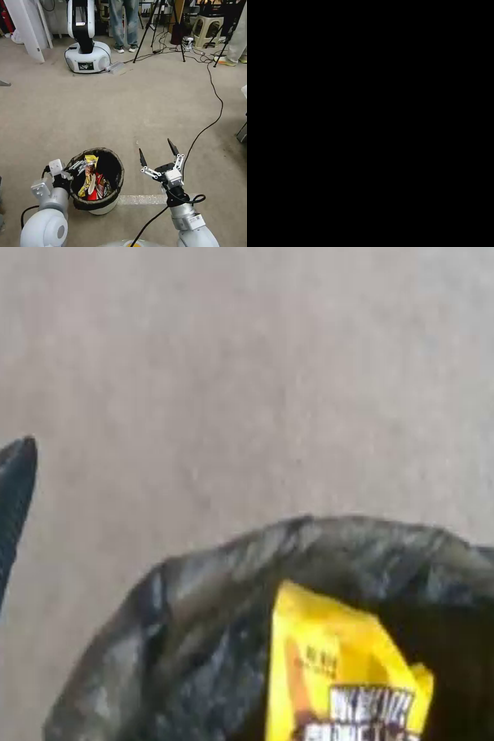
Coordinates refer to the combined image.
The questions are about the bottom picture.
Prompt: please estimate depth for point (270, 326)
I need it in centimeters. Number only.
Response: 71.8

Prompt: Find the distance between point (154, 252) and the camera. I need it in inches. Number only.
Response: 29.2

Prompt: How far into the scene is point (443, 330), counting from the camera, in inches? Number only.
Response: 31.7

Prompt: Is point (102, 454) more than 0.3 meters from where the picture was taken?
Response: yes

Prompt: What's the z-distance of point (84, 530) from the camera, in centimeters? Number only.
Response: 50.8

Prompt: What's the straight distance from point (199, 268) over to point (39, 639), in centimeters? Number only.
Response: 42.0

